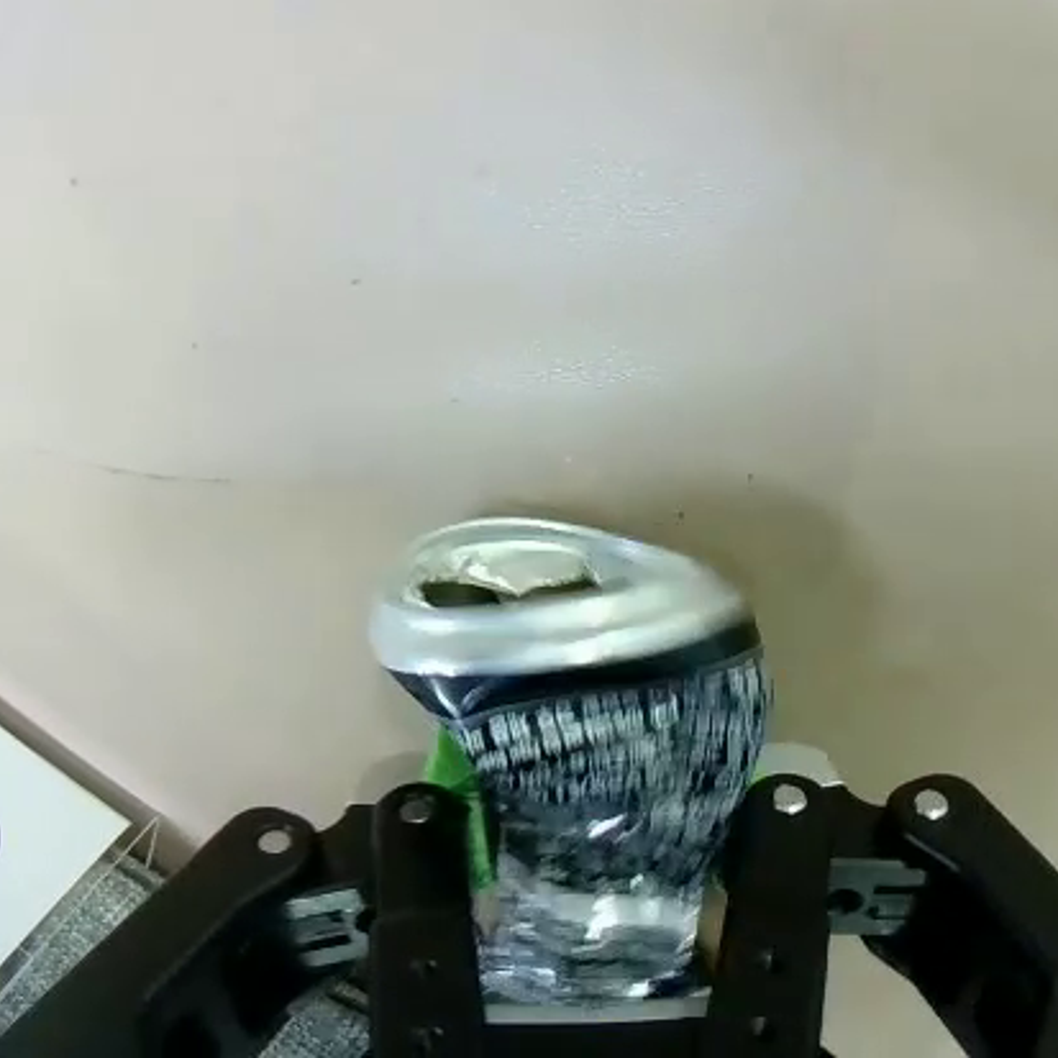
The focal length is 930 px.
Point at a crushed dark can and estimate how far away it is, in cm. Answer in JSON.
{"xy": [587, 659], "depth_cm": 10.6}
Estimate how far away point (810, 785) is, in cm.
11.2
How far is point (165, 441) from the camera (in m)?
0.175
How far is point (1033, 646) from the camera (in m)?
0.142
